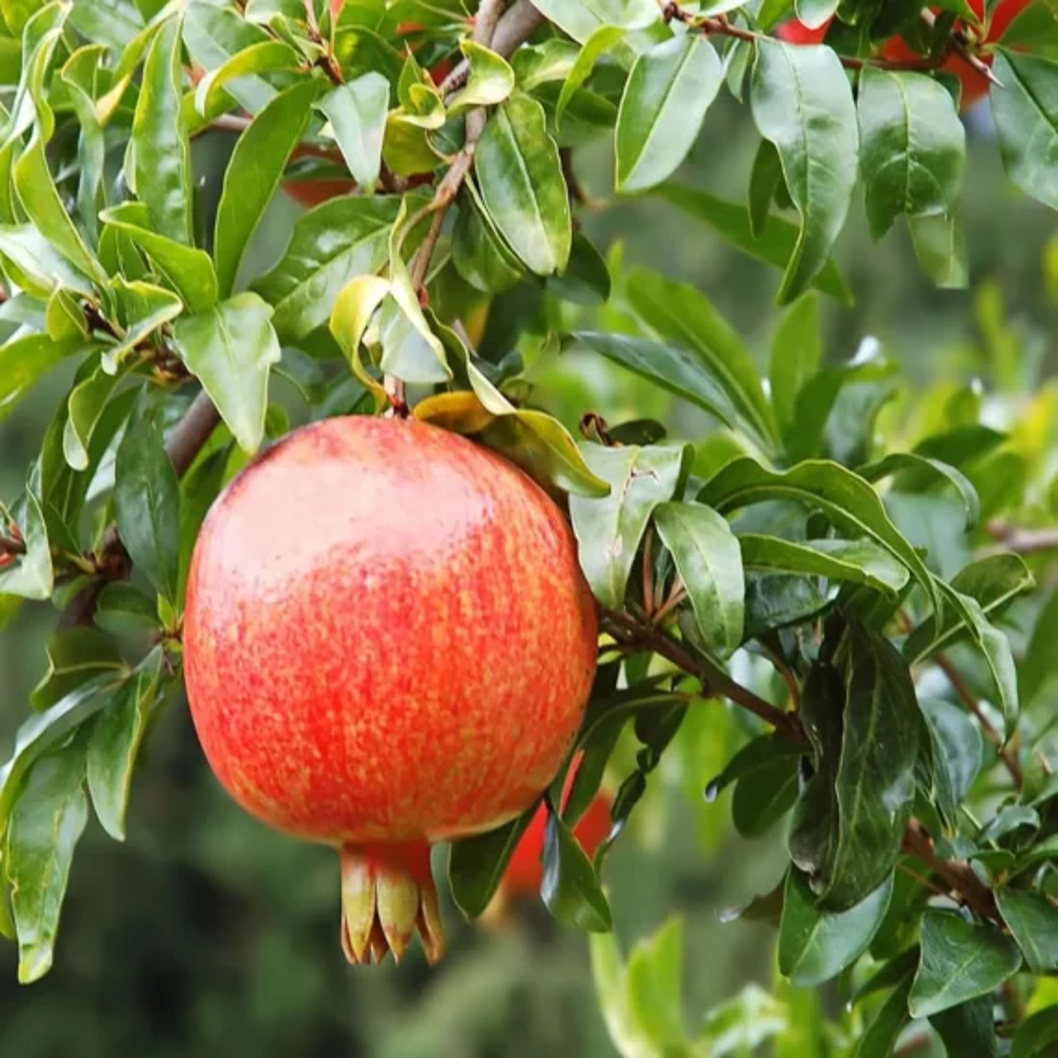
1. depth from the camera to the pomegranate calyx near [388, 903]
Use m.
0.607
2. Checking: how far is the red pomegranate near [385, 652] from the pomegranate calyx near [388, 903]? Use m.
0.071
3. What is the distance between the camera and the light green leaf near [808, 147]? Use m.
0.611
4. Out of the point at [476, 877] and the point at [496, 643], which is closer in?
point at [496, 643]
